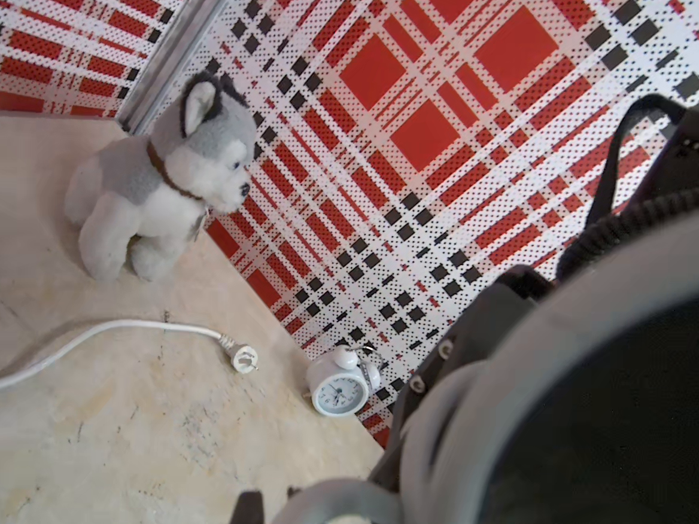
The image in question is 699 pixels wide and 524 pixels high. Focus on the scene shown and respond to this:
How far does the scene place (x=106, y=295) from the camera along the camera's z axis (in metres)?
0.400

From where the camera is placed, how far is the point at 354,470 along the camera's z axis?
1.923 ft

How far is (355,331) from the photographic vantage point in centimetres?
71.5

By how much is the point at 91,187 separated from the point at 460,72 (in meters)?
0.498

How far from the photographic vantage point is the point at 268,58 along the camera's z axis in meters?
0.634

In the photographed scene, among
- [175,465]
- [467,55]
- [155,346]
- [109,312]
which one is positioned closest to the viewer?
[175,465]

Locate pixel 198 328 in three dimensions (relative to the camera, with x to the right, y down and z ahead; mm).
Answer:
(-191, 79, 479)

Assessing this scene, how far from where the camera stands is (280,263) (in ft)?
2.330

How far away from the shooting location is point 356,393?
0.584 meters

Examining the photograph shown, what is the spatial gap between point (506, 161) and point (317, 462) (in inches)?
18.30

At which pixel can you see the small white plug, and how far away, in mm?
(244,357), 507 mm

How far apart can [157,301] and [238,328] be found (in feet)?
0.434

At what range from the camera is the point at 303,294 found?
2.350ft

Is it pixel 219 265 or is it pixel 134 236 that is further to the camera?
pixel 219 265

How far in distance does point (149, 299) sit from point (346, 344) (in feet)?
1.214

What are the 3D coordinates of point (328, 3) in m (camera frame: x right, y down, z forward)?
(-0.036, -0.348, 0.605)

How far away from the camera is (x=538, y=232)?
0.632 meters

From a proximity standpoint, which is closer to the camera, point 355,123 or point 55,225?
point 55,225

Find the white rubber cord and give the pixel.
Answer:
(140,324)
